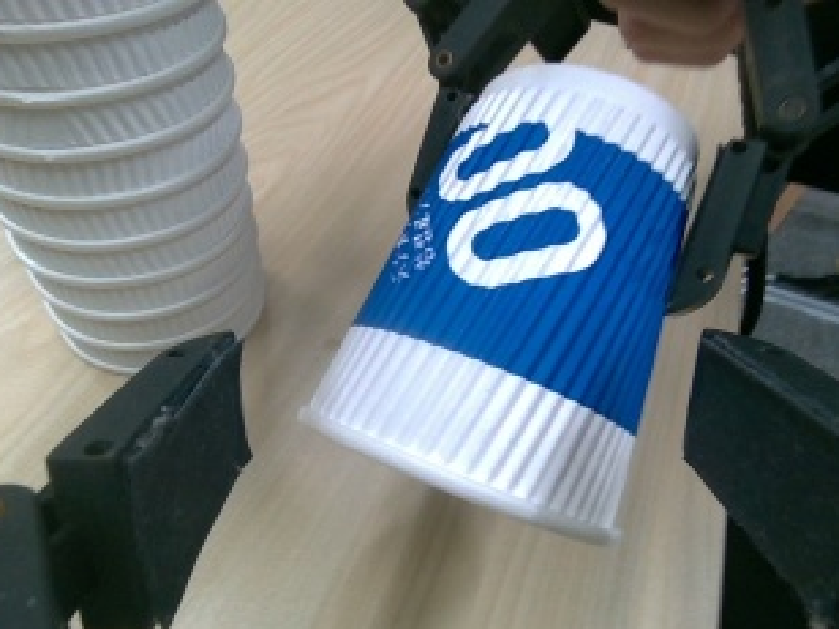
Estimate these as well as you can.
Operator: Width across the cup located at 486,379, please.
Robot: 5.8 centimeters
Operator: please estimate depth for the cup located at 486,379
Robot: 10.5 centimeters
